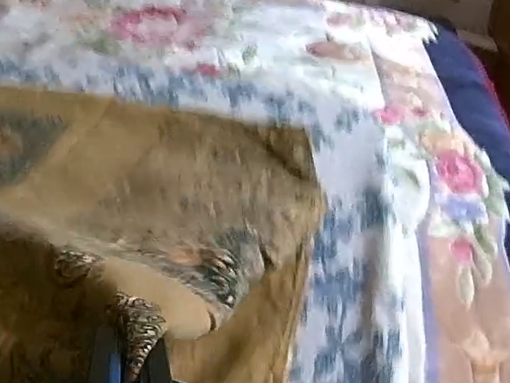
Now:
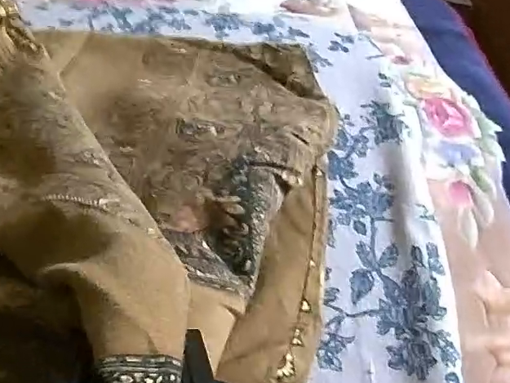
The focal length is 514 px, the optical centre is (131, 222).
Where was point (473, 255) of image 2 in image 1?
[467, 314]
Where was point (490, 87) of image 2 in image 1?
[505, 143]
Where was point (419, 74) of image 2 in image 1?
[434, 128]
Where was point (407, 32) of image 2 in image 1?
[428, 82]
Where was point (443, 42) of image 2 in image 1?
[463, 94]
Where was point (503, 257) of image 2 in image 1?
[496, 317]
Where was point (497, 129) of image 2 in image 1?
[505, 187]
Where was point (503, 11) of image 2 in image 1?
out of view
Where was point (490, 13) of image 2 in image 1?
out of view
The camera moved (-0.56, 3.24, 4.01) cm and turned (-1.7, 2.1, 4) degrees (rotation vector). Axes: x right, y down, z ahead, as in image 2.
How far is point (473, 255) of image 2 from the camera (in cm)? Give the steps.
Match in image 1: (467, 314)
Lens distortion: too large to triangulate
Estimated depth ≈ 55.3 cm
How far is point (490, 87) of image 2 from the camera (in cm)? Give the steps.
Match in image 1: (505, 143)
Lens distortion: too large to triangulate
Estimated depth ≈ 86.0 cm
